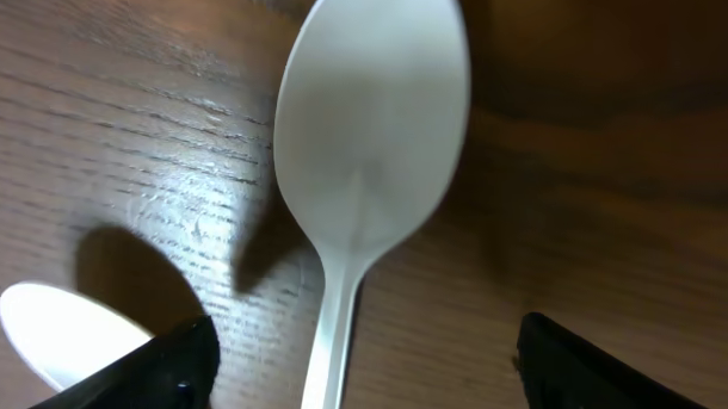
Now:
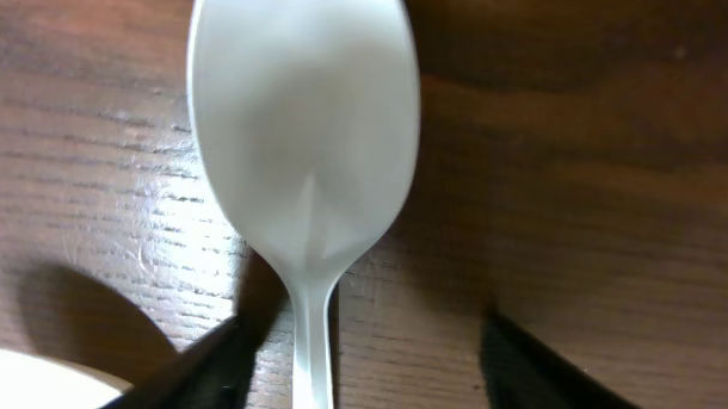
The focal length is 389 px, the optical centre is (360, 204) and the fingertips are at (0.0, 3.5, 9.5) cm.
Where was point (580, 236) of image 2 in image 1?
[576, 250]
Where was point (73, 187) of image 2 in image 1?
[148, 159]
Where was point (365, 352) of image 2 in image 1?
[376, 337]
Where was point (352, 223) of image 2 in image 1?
[391, 216]
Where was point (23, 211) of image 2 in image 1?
[100, 175]
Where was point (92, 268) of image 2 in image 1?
[149, 233]
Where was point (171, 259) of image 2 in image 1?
[220, 233]
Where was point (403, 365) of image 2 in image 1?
[406, 353]
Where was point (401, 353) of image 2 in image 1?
[406, 342]
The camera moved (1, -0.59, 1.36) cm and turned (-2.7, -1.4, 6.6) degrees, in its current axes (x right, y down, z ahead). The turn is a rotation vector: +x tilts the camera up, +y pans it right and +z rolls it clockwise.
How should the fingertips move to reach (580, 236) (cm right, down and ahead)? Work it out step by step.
Same point in image 1: (576, 250)
Lens distortion: small
Without the rotation = (576, 250) rotated by (2.7, 1.4, -6.6) degrees = (591, 206)
Parallax in y = 206 - 236 = -30 px
Pixels from centre = 206 - 204 = 2 px
Depth = (focal length * move down - pixels from centre * move ahead) / parallax = (389 * (-0.59) - 2 * 1.36) / (-30) = (-229.51 - 2.72) / (-30) = -232.23 / (-30) = 7.7 cm
Right of the camera = (x - centre x) * depth / focal length = (580 - 360) * 7.7 / 389 = 4.4 cm
Down from the camera = (y - centre y) * depth / focal length = (236 - 204) * 7.7 / 389 = 0.6 cm
From the fingertips = (right, down, depth) - fingertips = (4.4, 0.6, 7.7) - (0.0, 3.5, 9.5) = (4.4, -2.9, -1.8) cm
Would closing now pinch that exact spot? no
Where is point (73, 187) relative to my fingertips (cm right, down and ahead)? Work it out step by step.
Same point in image 1: (148, 159)
Lens distortion: small
Without the rotation = (148, 159) rotated by (2.7, 1.4, -6.6) degrees = (154, 165)
Parallax in x = 154 - 73 = 81 px
Pixels from centre = 154 - 360 = -206 px
Depth = (focal length * move right - pixels from centre * move ahead) / parallax = (389 * 1 - (-206) * 1.36) / 81 = (389 - (-280.16)) / 81 = 669.16 / 81 = 8.3 cm
Right of the camera = (x - centre x) * depth / focal length = (73 - 360) * 8.3 / 389 = -6.1 cm
Down from the camera = (y - centre y) * depth / focal length = (187 - 204) * 8.3 / 389 = -0.4 cm
From the fingertips = (right, down, depth) - fingertips = (-6.1, -0.4, 8.3) - (0.0, 3.5, 9.5) = (-6.1, -3.9, -1.2) cm
Would closing now pinch that exact spot? no
